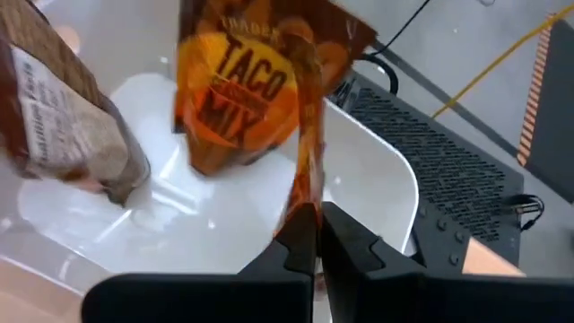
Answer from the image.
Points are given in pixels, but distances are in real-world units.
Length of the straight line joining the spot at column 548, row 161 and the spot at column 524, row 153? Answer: I'd say 19.8 cm.
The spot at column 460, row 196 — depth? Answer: Somewhere near 64.4 cm.
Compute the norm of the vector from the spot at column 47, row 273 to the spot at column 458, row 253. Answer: 28.1 cm
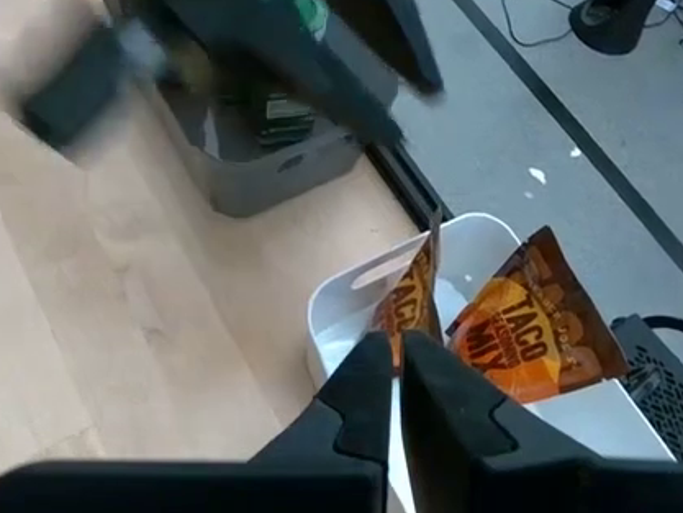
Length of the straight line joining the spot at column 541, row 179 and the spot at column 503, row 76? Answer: I'd say 39.3 cm.
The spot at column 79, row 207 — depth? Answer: Somewhere near 35.8 cm.
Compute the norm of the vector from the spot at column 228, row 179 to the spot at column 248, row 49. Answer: 17.1 cm
